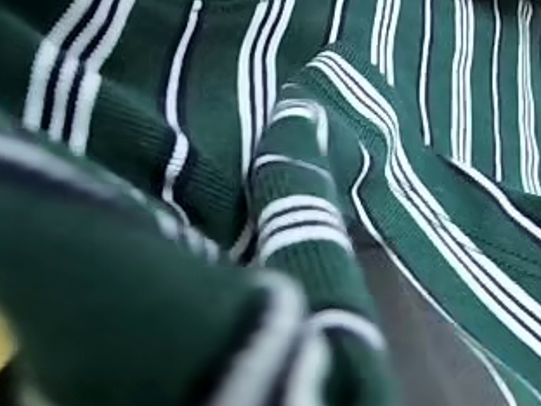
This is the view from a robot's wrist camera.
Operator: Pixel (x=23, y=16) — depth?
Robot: ~9.5 cm
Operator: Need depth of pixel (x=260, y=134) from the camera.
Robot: ~11.3 cm
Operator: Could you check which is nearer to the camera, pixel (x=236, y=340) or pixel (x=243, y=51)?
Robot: Pixel (x=236, y=340)
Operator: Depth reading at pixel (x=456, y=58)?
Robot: ~17.2 cm
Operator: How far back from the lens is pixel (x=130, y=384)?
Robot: ~6.4 cm
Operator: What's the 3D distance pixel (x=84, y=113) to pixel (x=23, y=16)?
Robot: ~2.1 cm
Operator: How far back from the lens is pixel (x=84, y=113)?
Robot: ~9.7 cm
